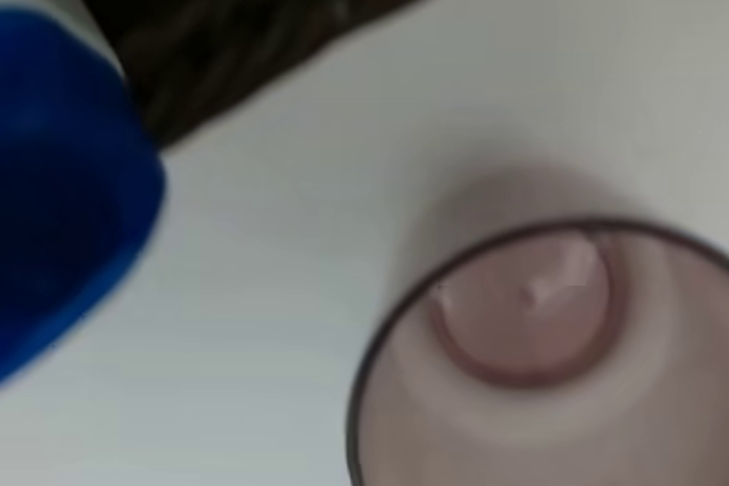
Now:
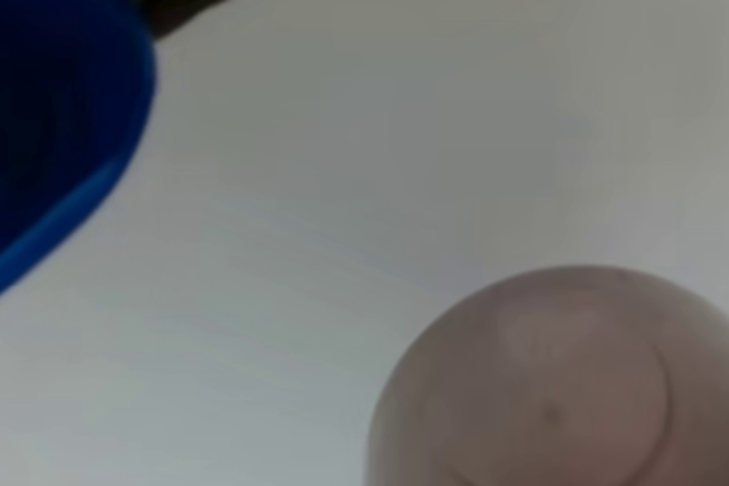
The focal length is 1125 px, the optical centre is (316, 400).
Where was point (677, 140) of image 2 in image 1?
[633, 191]
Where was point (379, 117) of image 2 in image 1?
[365, 187]
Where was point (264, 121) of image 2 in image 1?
[263, 197]
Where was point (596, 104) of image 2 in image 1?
[557, 165]
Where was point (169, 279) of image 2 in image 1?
[187, 341]
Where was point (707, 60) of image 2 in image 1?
[653, 120]
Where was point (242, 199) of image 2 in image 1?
[247, 266]
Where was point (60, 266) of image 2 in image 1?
[89, 335]
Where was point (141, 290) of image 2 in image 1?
[162, 352]
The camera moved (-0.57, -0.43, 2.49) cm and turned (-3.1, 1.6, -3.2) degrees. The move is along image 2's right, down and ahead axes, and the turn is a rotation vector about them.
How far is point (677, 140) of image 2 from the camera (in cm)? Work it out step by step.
Same point in image 1: (633, 191)
Lens distortion: small
Without the rotation = (633, 191) rotated by (3.1, -1.6, 3.2) degrees = (616, 147)
Shift in x = 616 − 677 = -61 px
Pixels from centre = 616 − 316 = 300 px
Depth = (focal length × move right − pixels from centre × move ahead) / shift = (1125 × (-0.57) − 300 × 2.49) / (-61) = (-641.25 − 747) / (-61) = -1388.25 / (-61) = 22.8 cm
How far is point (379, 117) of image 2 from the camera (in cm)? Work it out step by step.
Same point in image 1: (365, 187)
Lens distortion: small
Without the rotation = (365, 187) rotated by (3.1, -1.6, 3.2) degrees = (348, 126)
Shift in x = 348 − 379 = -31 px
Pixels from centre = 348 − 316 = 32 px
Depth = (focal length × move right − pixels from centre × move ahead) / shift = (1125 × (-0.57) − 32 × 2.49) / (-31) = (-641.25 − 79.68) / (-31) = -720.93 / (-31) = 23.3 cm
